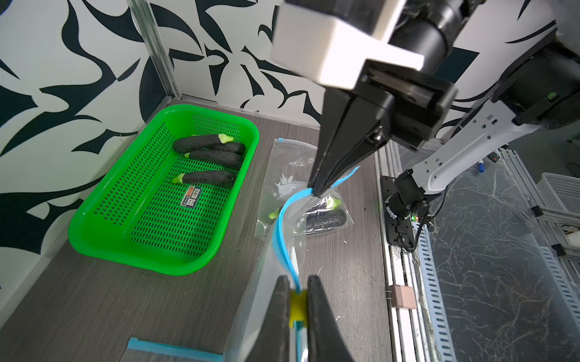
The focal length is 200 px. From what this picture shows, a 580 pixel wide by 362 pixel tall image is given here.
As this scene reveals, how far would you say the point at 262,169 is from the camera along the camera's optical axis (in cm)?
59.1

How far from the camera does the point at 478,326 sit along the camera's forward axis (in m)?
0.446

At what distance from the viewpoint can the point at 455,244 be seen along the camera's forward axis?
544 mm

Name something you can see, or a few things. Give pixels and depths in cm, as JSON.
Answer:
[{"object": "green basket", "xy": [94, 225], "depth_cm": 37.4}, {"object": "yellow slider", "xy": [298, 306], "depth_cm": 8.2}]

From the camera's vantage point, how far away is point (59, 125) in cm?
40.2

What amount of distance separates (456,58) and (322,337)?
73.0 centimetres

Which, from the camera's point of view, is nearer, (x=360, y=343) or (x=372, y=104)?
(x=372, y=104)

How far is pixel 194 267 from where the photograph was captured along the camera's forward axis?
345mm

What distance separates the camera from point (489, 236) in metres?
0.571

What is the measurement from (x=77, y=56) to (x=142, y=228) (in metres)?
0.359

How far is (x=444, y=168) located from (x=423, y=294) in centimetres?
27.8

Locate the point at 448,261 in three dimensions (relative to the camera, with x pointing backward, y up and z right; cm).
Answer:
(-51.7, -20.9, 39.0)

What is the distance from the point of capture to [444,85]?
119mm

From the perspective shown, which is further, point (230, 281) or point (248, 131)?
point (248, 131)

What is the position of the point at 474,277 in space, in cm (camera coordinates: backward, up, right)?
(-50.3, -24.0, 44.6)

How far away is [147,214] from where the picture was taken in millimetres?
465

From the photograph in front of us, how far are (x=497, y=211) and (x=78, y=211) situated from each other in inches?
40.83

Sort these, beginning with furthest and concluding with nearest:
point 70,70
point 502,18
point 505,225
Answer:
point 505,225 > point 502,18 > point 70,70
